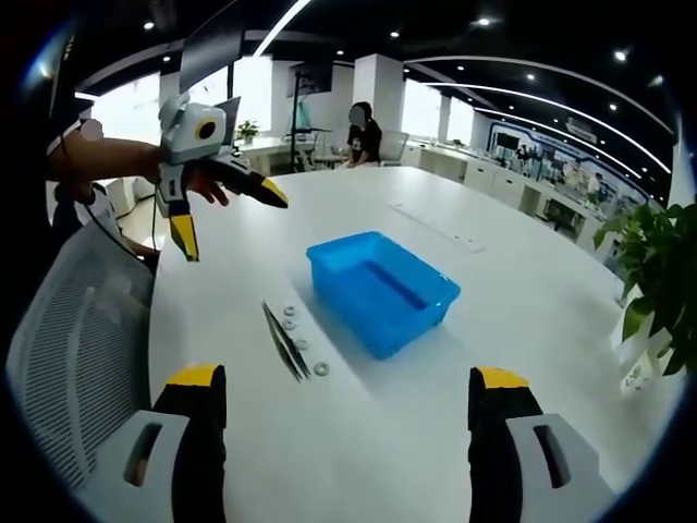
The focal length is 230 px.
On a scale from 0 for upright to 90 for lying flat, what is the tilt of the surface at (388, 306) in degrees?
90°

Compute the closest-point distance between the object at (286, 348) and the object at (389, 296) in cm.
6cm

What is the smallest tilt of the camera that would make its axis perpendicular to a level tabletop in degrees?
56°

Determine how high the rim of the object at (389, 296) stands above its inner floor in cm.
5cm

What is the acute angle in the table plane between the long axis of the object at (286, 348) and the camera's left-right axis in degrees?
59°

